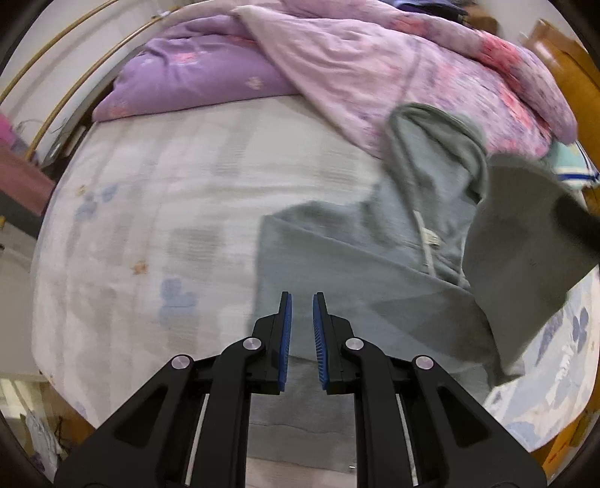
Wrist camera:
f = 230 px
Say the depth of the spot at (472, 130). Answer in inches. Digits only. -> 11.6
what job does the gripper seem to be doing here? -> It looks like it's folding or straightening a grey hooded top.
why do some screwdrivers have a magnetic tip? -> So steel screws stay on the tip while you line them up.
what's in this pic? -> A two-fingered gripper is above a grey hooded top lying on a bed, with pink and purple bedding bunched up behind it.
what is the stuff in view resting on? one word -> Bed
